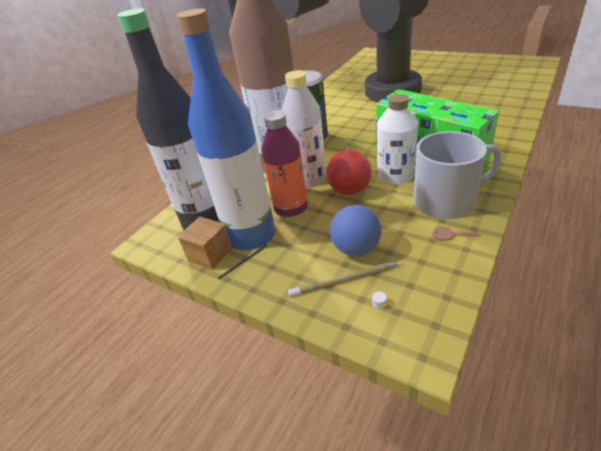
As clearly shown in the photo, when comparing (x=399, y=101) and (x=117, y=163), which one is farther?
(x=117, y=163)

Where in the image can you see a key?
(449, 233)

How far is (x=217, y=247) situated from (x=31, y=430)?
1.067 meters

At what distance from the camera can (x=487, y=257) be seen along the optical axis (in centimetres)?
51.2

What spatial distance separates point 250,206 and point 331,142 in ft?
1.028

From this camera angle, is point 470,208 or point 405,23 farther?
point 405,23

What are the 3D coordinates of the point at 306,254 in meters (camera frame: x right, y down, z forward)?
(0.008, 0.039, 0.559)

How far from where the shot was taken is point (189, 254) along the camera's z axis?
1.847 ft

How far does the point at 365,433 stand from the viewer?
105.3cm

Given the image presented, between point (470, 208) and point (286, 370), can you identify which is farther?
point (286, 370)

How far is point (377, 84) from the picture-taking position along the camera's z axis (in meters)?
0.888

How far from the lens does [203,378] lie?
48.57 inches

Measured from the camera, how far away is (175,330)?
1.386 meters

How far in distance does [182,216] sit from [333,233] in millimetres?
237

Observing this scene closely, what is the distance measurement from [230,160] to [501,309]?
1130mm

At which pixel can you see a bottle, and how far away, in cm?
[305, 127], 61.0 cm

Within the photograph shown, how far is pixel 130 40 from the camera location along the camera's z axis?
0.468m

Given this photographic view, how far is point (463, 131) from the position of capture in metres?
0.589

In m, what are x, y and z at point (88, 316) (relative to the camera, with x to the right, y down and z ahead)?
(-0.773, 0.331, 1.485)
